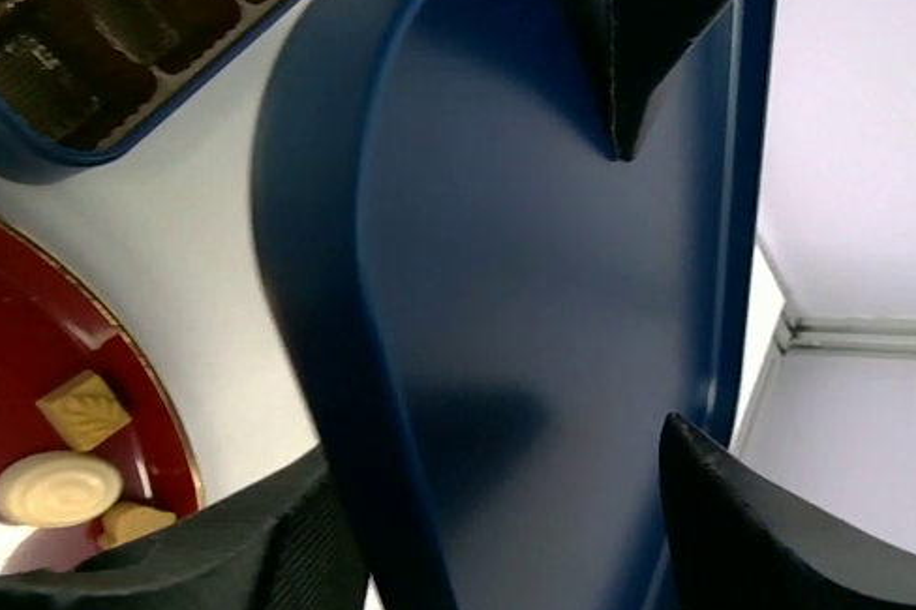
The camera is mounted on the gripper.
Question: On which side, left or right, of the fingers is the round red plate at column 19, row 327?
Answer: left

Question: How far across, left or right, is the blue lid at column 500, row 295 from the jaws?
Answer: left by 0.2 cm

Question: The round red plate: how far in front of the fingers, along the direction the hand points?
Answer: approx. 8.1 cm

